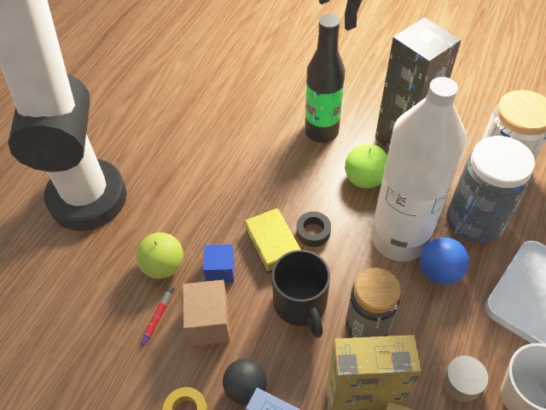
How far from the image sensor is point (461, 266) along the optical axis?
810 millimetres

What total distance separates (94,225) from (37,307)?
146 mm

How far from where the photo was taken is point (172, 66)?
3.717ft

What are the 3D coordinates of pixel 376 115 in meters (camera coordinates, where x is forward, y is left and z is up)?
(1.047, -0.184, 0.159)

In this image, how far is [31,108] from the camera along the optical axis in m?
0.732

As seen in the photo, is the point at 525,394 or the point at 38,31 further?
the point at 525,394

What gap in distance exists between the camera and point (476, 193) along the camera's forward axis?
2.643 ft

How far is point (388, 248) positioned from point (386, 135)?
0.714 feet

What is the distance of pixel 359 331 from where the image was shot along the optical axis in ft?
2.529

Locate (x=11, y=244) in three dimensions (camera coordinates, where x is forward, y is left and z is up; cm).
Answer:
(90.9, 40.4, -6.1)

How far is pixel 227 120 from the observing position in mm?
1049

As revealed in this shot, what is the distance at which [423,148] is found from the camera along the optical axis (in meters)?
0.682

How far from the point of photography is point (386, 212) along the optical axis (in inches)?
31.74

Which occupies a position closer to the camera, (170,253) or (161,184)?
(170,253)

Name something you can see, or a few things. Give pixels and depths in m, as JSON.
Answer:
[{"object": "bottle", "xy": [419, 172], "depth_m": 0.707}, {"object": "block", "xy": [219, 263], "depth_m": 0.836}]

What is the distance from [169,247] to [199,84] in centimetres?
39.3

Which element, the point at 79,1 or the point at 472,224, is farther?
the point at 79,1

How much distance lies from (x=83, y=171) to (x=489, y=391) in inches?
24.93
